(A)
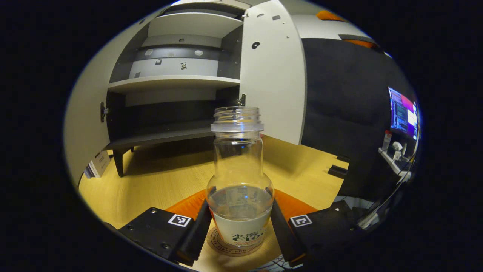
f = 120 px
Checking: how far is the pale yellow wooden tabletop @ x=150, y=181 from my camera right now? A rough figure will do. approx. 28 centimetres
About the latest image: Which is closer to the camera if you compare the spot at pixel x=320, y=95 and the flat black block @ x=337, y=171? the flat black block @ x=337, y=171
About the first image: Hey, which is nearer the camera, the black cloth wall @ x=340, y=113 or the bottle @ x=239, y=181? the bottle
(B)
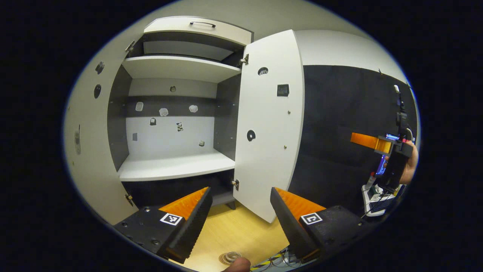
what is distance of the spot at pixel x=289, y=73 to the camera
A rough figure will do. approx. 25 centimetres
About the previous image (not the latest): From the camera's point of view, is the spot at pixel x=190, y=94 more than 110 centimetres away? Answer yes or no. no
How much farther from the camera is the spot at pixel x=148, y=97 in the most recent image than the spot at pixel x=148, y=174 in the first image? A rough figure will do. 12 centimetres
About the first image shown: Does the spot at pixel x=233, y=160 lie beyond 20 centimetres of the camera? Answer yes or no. no
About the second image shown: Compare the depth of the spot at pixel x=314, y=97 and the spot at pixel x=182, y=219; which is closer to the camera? the spot at pixel x=182, y=219
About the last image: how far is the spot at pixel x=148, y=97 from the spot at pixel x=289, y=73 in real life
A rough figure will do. approx. 59 centimetres
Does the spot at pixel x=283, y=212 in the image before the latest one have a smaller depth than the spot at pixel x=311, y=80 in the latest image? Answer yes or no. yes
